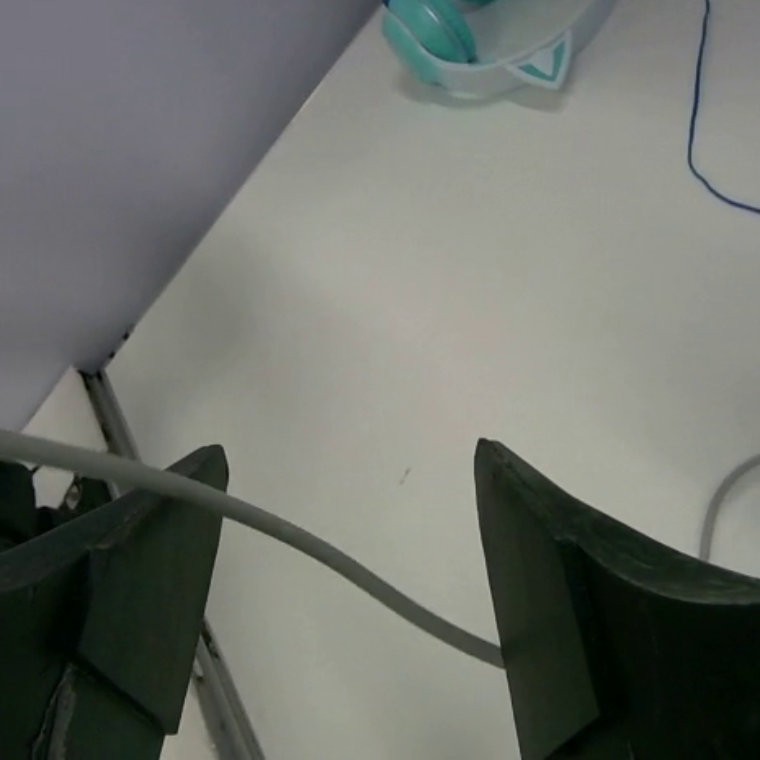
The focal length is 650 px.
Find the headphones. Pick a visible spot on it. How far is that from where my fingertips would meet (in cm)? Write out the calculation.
Where the fingertips would meet: pixel (350, 456), depth ≈ 14.9 cm
Headphones: pixel (429, 33), depth ≈ 51.1 cm
Ahead = object depth - fingertip depth = 51.1 - 14.9 = 36.2 cm
Right of the fingertips ≈ 5.0 cm
Down from the fingertips ≈ -28.9 cm
Distance = sqrt(ahead^2 + right^2 + down^2) = sqrt(36.2^2 + 5.0^2 + (-28.9)^2) = 46.6 cm
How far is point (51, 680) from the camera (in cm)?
6.8
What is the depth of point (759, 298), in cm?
32.7
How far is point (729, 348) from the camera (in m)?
0.326
